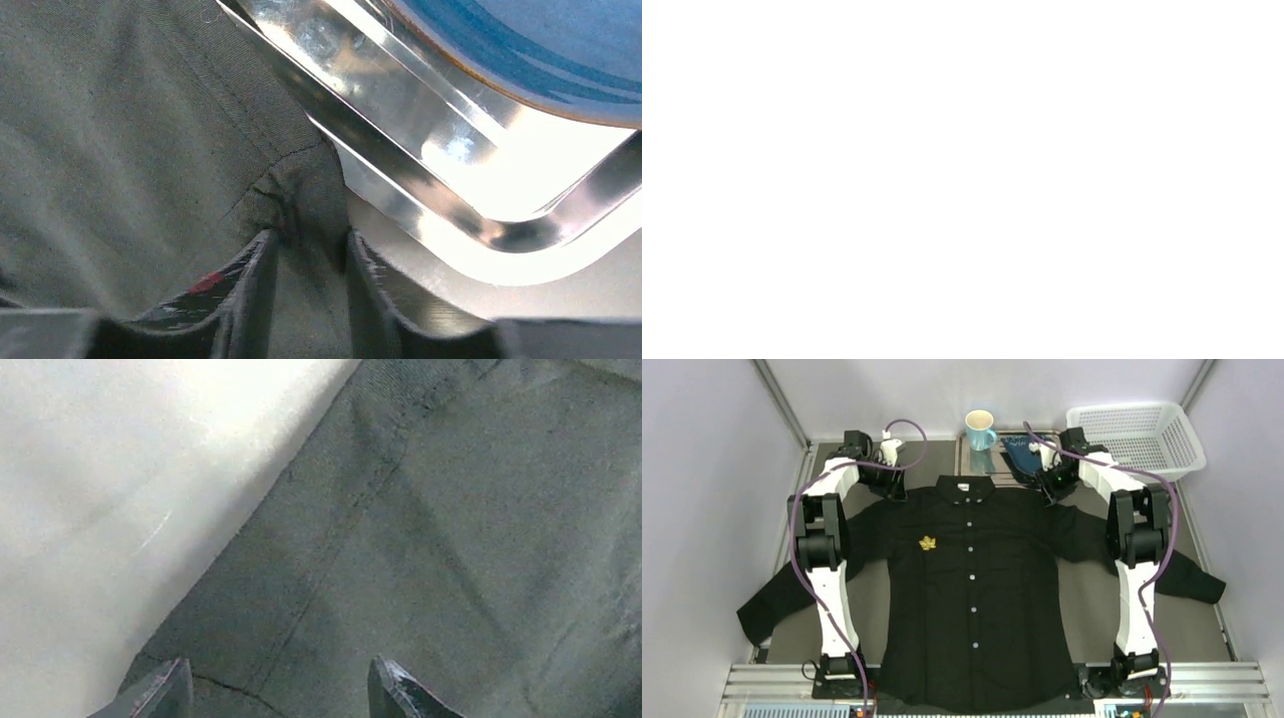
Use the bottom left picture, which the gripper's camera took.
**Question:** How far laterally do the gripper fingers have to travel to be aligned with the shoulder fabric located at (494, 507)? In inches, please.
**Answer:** 2.5 right

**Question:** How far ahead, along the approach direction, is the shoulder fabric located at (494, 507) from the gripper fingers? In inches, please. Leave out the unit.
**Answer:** 2.1

